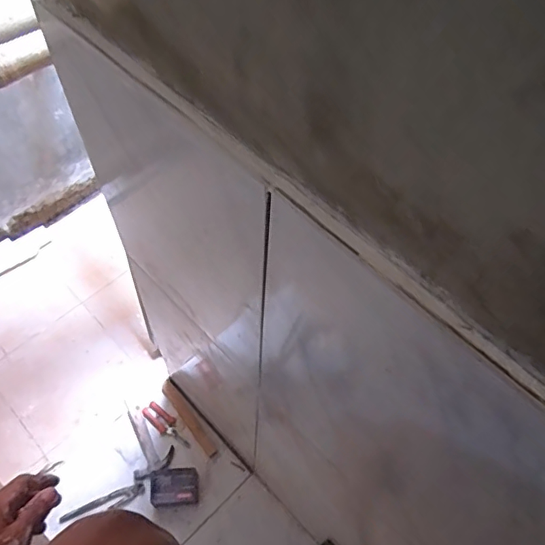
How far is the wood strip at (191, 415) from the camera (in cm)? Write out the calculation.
Edge pixels: (164, 381), (215, 455)
Physical size across the line of sight ~ 25.9 cm
Size in the image = sqrt((215 - 164)**2 + (455 - 381)**2) = 90 px
Focal length ~ 500 px
Distance = focal length * physical size / size in the image = 500 * 25.9 / 90 = 143.9 cm
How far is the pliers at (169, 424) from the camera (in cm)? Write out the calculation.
Edge pixels: (149, 404), (190, 448)
Physical size across the line of sight ~ 16.9 cm
Size in the image = sqrt((190 - 149)**2 + (448 - 404)**2) = 60 px
Distance = focal length * physical size / size in the image = 500 * 16.9 / 60 = 140.8 cm
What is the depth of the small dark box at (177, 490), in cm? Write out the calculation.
Edge pixels: (150, 487), (199, 487)
Physical size across the line of sight ~ 12.8 cm
Size in the image = 199 - 150 = 49 px
Distance = focal length * physical size / size in the image = 500 * 12.8 / 49 = 130.6 cm
